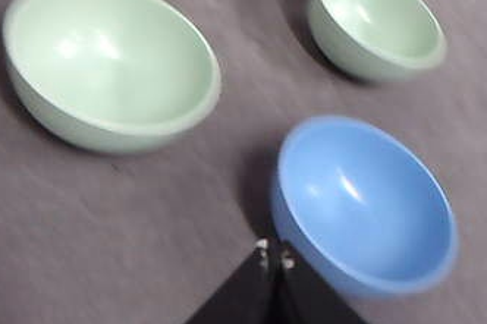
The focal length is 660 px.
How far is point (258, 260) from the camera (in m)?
0.120
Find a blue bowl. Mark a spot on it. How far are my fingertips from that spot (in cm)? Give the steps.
Where the fingertips would meet: pixel (274, 264), depth ≈ 13.3 cm
Blue bowl: pixel (357, 203), depth ≈ 50.8 cm
Ahead = object depth − fingertip depth = 50.8 − 13.3 = 37.5 cm
Right of the fingertips ≈ 6.3 cm
Down from the fingertips ≈ 2.9 cm
Distance = √(ahead² + right² + down²) = √(37.5² + 6.3² + 2.9²) = 38.1 cm
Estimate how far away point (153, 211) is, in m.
0.435
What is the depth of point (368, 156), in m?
0.510
